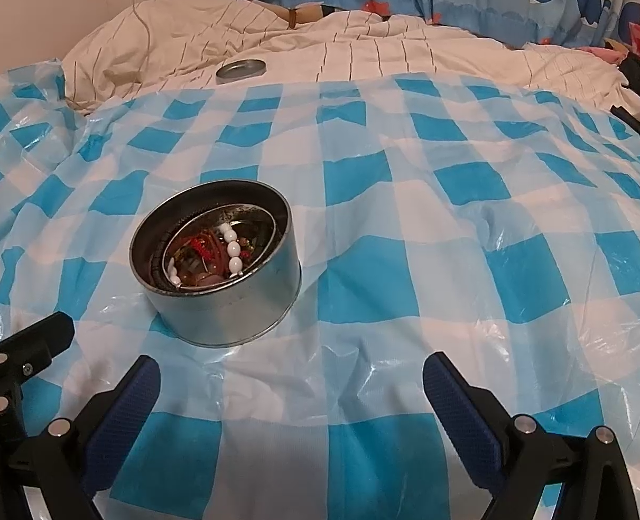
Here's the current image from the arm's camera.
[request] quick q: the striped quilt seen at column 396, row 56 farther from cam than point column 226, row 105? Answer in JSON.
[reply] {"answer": true}
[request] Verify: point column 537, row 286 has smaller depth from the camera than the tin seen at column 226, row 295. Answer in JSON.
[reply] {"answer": false}
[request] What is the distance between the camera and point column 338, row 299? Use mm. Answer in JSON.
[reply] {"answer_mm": 174}
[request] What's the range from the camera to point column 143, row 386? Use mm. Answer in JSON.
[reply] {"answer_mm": 90}
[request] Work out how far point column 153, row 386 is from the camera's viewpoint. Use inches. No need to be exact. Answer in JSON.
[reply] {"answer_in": 4}
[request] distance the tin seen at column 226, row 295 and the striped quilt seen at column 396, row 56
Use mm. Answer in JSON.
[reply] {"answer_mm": 614}
